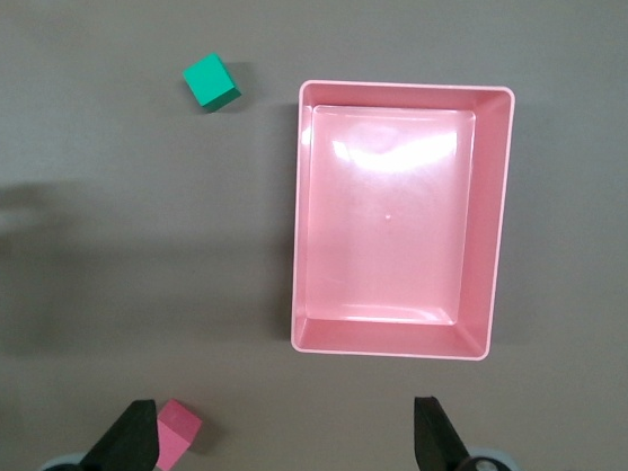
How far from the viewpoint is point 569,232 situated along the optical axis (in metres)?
0.597

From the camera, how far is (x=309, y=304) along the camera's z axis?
62.6 cm

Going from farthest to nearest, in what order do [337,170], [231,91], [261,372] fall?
[261,372] → [337,170] → [231,91]

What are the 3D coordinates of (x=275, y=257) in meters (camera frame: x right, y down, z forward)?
(-0.054, 0.031, 0.618)

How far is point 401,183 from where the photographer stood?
0.598m

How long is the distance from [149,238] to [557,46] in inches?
23.91

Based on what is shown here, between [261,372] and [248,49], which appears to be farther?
[261,372]

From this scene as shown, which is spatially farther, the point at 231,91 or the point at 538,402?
the point at 538,402

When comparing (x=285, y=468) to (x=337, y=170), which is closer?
(x=337, y=170)

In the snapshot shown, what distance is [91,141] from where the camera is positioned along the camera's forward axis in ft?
1.991

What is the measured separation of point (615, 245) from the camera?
1.955 feet

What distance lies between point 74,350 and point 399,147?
0.561 meters

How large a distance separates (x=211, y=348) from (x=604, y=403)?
0.583 m

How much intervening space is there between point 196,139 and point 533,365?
1.894 ft

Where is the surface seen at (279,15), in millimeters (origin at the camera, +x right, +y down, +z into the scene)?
(-46, -289, 576)

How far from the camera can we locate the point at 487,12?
56.5 centimetres

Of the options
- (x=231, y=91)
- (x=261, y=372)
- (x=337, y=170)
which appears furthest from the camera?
(x=261, y=372)

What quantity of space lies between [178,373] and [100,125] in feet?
1.223

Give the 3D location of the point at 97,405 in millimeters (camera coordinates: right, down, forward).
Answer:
(-331, 260, 658)

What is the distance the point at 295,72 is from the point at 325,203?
178mm

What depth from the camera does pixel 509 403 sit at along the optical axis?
24.88 inches

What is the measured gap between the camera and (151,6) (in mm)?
581

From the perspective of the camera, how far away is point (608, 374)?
0.620 m
